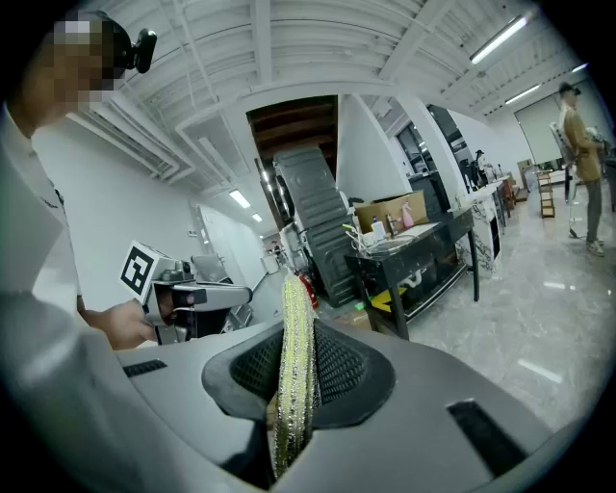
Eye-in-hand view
Depth of the surface at <342, 311> from the viewer?
1: 0.6 m
2: 1.3 m
3: 0.3 m
4: 0.1 m
2
Depth of the surface at <279, 132> from the viewer?
1: 1.7 m
2: 0.9 m
3: 0.5 m
4: 0.2 m
1
Depth of the surface at <229, 177> from the viewer?
1: 2.3 m
2: 4.0 m
1
Depth of the surface at <232, 246> from the viewer?
1: 1.8 m
2: 5.4 m
3: 3.1 m
4: 1.1 m
3
Depth of the surface at <242, 271> from the viewer?
1: 5.2 m
2: 3.1 m
3: 1.9 m
4: 8.7 m
2
Depth of the surface at <313, 155> from the viewer?
1: 2.8 m
2: 1.3 m
2
Check whether the distance from the camera to the surface at <240, 148> is below 1.2 m.
1: No
2: Yes
1
